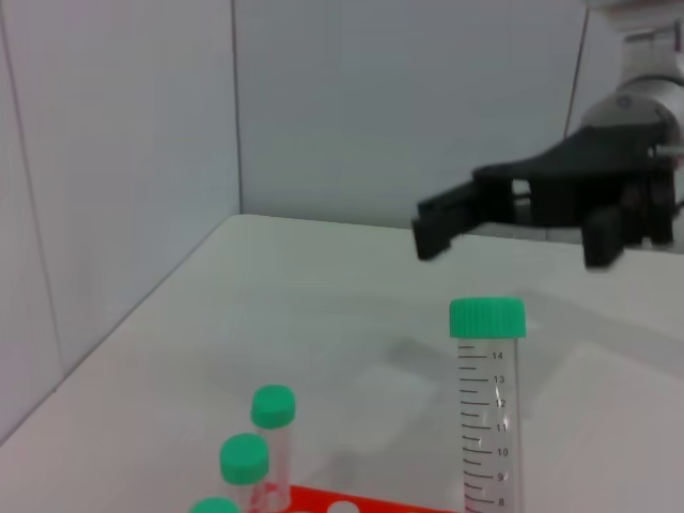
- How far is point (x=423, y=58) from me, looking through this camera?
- 70.5 cm
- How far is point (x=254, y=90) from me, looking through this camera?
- 75.7 cm
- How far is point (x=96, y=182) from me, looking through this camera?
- 51.7 cm
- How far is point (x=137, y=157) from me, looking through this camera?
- 57.0 cm
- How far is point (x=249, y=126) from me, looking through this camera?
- 77.7 cm
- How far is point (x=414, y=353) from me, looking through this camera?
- 54.5 cm
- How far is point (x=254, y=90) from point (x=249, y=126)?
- 4.4 cm
